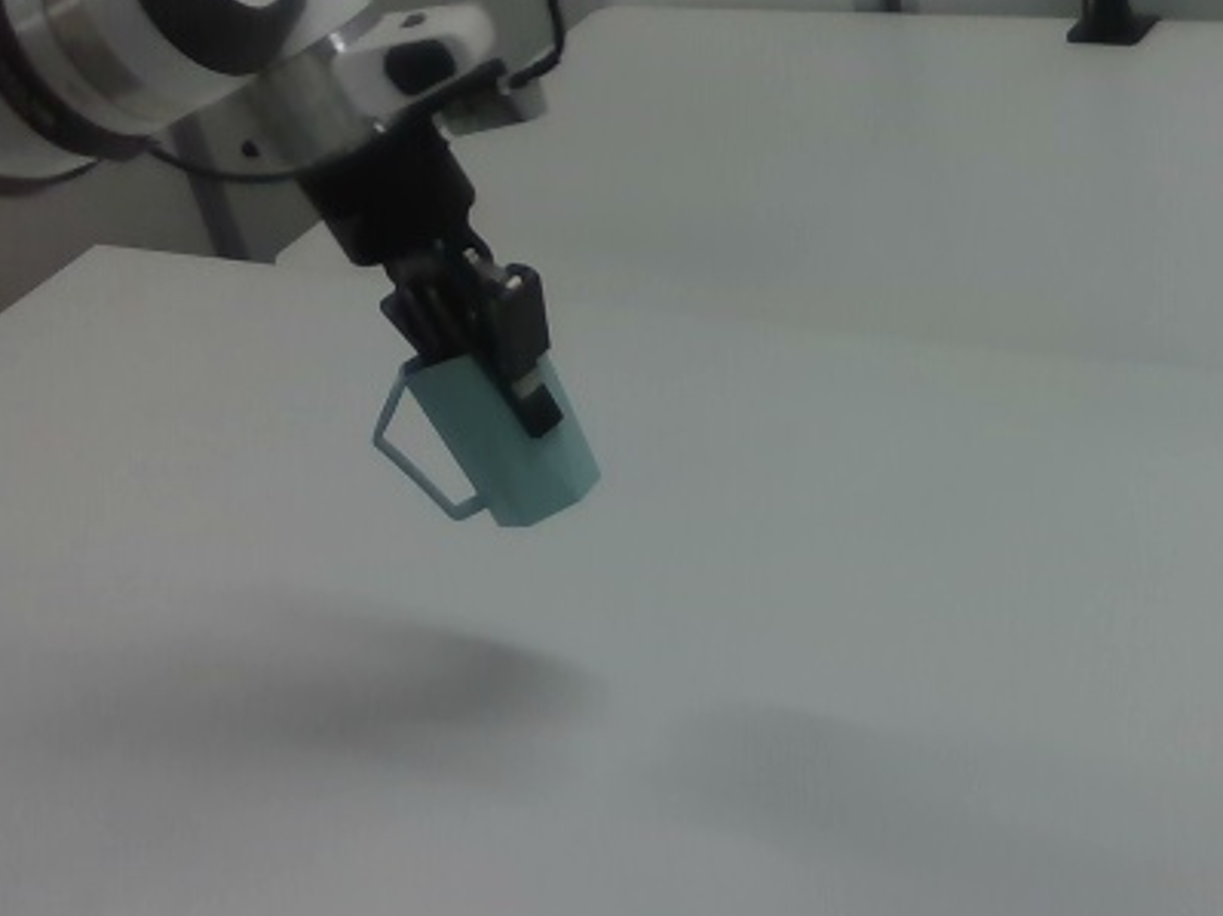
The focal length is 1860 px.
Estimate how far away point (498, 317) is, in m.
0.95
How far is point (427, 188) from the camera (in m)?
0.93
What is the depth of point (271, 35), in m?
0.83
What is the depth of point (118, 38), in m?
0.79
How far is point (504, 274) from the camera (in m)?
0.94
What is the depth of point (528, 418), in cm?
100.5
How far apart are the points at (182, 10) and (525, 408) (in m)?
0.29
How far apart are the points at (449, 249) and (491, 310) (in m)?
0.04
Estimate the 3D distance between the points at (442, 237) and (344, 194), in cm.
5.2
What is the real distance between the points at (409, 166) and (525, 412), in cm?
14.9
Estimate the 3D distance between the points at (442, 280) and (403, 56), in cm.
12.0
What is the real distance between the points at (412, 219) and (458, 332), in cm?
7.2
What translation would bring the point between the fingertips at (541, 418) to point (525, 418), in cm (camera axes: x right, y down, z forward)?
-0.6, 0.0, -1.3
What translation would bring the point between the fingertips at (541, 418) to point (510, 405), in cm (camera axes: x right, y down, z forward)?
-1.6, -0.7, -0.7
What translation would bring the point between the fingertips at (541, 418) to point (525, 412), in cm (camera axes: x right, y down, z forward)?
-0.6, -0.3, -1.7
